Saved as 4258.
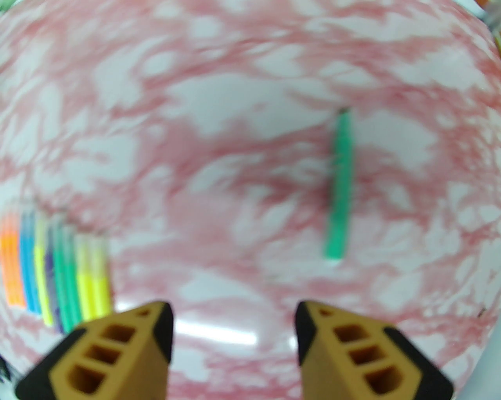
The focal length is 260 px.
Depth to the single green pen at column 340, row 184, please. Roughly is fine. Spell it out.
eighteen centimetres
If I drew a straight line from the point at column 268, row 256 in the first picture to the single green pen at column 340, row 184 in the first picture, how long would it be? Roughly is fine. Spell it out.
eight centimetres
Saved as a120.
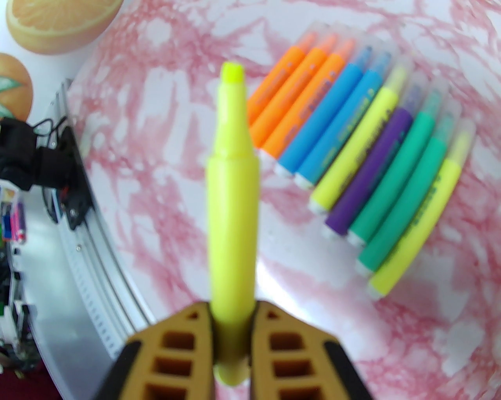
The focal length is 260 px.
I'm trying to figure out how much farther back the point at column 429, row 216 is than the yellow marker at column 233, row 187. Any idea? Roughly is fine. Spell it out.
five centimetres
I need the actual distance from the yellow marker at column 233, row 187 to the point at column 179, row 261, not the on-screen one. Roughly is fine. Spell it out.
seventeen centimetres
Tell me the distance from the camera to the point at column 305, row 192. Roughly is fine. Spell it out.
seventeen centimetres
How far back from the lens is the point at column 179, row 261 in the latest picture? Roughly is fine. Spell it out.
twenty-two centimetres
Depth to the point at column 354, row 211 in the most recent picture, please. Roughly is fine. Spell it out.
fourteen centimetres
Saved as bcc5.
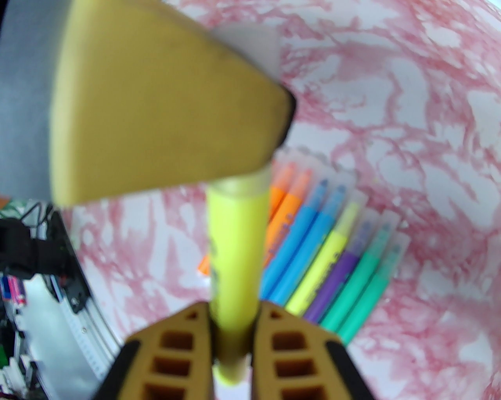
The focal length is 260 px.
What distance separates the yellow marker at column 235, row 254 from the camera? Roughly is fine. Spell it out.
six centimetres
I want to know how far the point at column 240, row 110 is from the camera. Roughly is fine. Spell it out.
four centimetres
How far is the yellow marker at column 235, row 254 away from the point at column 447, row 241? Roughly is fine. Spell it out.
nineteen centimetres
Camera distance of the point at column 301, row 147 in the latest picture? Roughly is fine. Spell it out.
twenty-two centimetres
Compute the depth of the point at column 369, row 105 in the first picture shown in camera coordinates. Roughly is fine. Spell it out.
nineteen centimetres
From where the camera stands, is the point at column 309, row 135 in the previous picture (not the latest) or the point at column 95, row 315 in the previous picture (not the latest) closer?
the point at column 309, row 135 in the previous picture (not the latest)
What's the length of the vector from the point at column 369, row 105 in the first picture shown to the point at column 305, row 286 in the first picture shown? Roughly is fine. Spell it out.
sixteen centimetres
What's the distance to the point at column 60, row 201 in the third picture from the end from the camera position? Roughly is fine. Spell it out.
twenty-one centimetres
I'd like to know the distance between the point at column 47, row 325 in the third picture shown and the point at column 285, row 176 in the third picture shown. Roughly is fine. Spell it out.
fifty-seven centimetres
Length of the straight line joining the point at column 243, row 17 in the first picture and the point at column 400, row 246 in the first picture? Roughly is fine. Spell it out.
twenty-five centimetres
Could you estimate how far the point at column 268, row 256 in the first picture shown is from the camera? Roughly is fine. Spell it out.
nineteen centimetres
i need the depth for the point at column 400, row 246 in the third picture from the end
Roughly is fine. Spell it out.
eighteen centimetres
